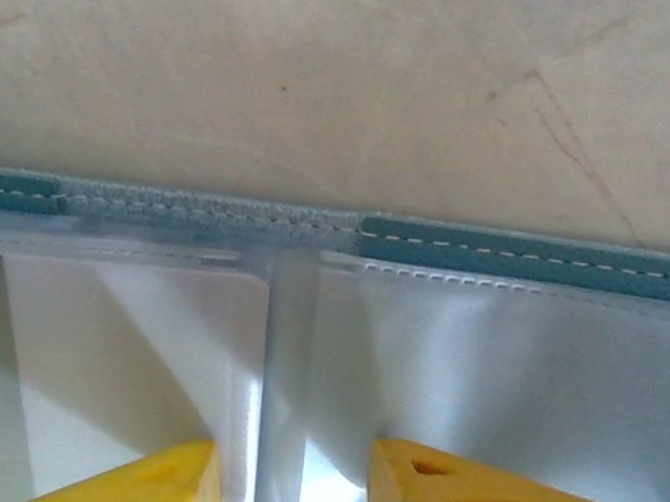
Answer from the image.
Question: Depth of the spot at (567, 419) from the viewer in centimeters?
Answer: 8.6 centimetres.

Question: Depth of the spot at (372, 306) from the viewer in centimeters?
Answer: 8.3 centimetres.

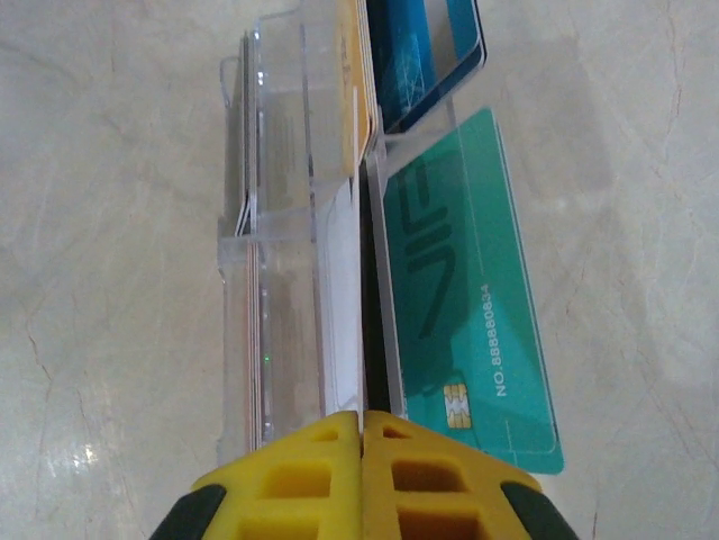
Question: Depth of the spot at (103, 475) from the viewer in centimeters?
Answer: 20.3 centimetres.

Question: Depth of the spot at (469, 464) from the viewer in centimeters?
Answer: 6.8 centimetres.

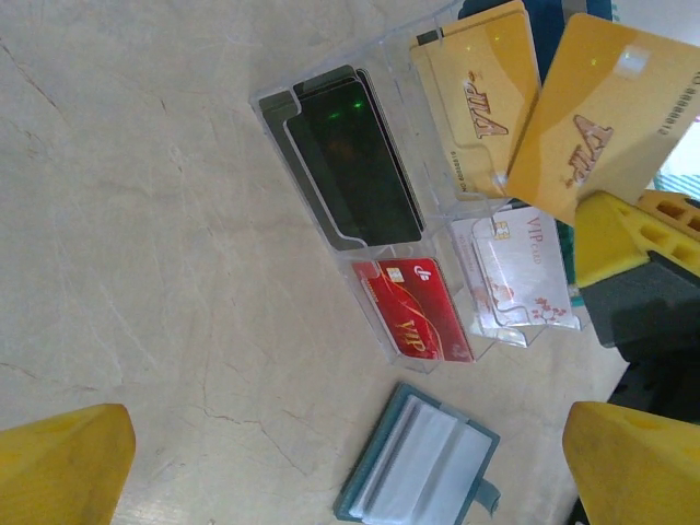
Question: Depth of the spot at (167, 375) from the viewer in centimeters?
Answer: 21.0 centimetres.

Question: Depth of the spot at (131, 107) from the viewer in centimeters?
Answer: 17.9 centimetres.

